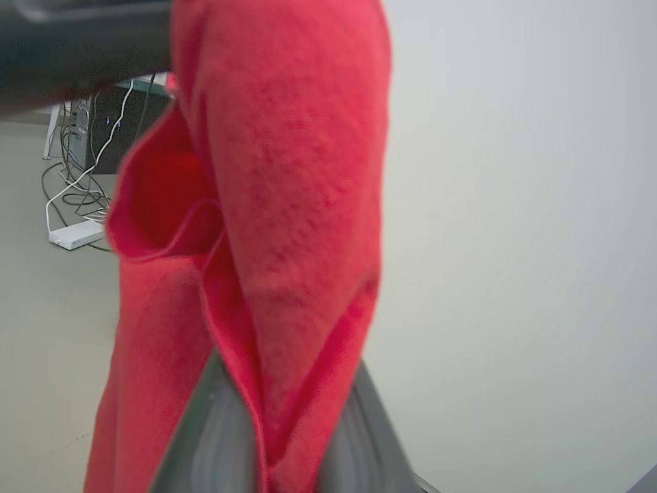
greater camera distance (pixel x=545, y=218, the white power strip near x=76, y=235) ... The white power strip near x=76, y=235
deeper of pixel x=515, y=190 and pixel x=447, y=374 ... Pixel x=447, y=374
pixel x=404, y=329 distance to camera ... 656 mm
